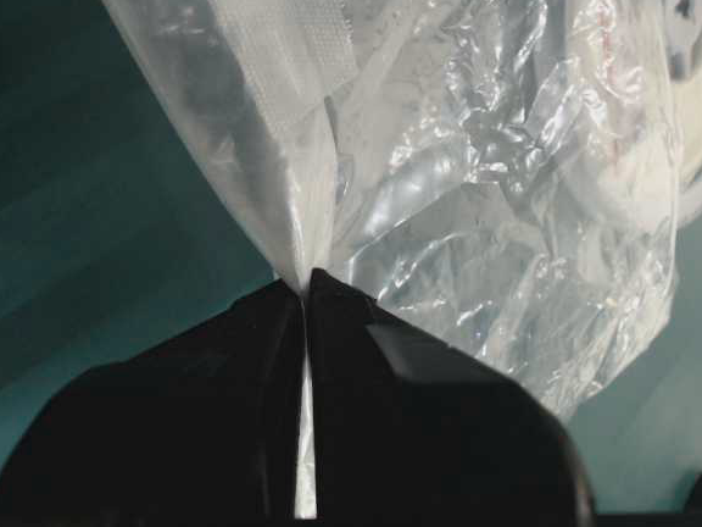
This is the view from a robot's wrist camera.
Is the spot at (54, 133) in front of the crinkled bag located at (479, 186), as seen from the camera? (Y/N)
=> Y
Guess how far the spot at (617, 451) is from the lens. Use centimeters. Digits only.
=> 33.7
Between the crinkled bag located at (479, 186) and the spot at (434, 34), what's the distance? Use centimeters. Digits only.
=> 4.3
